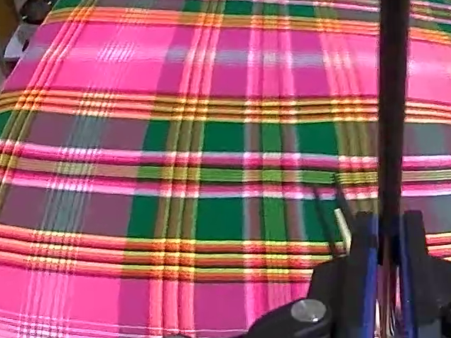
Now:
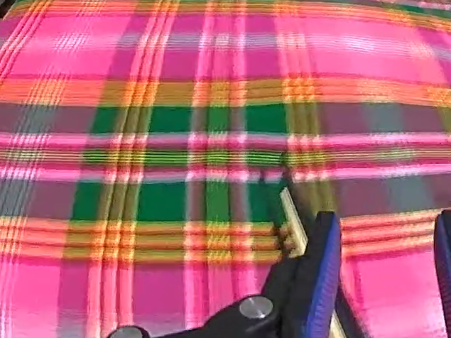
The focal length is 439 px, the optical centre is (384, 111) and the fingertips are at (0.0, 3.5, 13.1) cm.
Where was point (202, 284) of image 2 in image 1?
[263, 300]
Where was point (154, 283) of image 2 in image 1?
[216, 299]
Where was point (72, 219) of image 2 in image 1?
[128, 234]
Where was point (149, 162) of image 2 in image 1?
[205, 178]
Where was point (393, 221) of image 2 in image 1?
[439, 240]
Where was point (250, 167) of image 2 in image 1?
[304, 185]
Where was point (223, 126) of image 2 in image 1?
[276, 143]
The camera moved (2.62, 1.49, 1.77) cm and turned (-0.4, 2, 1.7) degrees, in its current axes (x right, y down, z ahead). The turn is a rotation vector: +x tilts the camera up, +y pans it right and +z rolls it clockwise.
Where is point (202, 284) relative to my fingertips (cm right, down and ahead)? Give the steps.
Same point in image 1: (263, 300)
Lens distortion: too large to triangulate
Depth ≈ 22.7 cm
Right of the camera ≈ -10.6 cm
Down from the camera ≈ 10.1 cm
Offset = (right, down, depth) − fingertips = (-10.6, 10.1, 22.7) − (0.0, 3.5, 13.1) = (-10.6, 6.6, 9.6) cm
Between the fingers? no
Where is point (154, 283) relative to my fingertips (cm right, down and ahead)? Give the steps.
Same point in image 1: (216, 299)
Lens distortion: too large to triangulate
Depth ≈ 21.6 cm
Right of the camera ≈ -13.4 cm
Down from the camera ≈ 10.1 cm
Offset = (right, down, depth) − fingertips = (-13.4, 10.1, 21.6) − (0.0, 3.5, 13.1) = (-13.4, 6.6, 8.5) cm
Between the fingers? no
